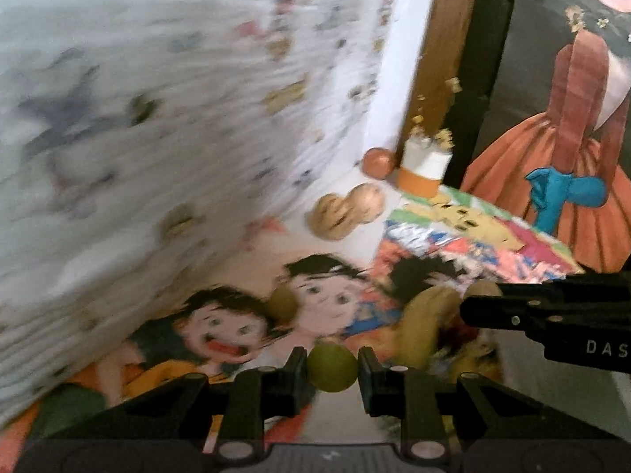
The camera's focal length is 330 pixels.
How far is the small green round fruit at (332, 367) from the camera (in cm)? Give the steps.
Actual size ≈ 2.2 cm
Edges: (332, 343), (332, 392)
Apparent size = 392 − 343 = 49 px
Depth = focal length × actual size ÷ apparent size = 330 × 2.2 ÷ 49 = 14.8 cm
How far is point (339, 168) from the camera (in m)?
0.540
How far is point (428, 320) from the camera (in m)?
0.246
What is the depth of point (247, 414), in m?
0.076
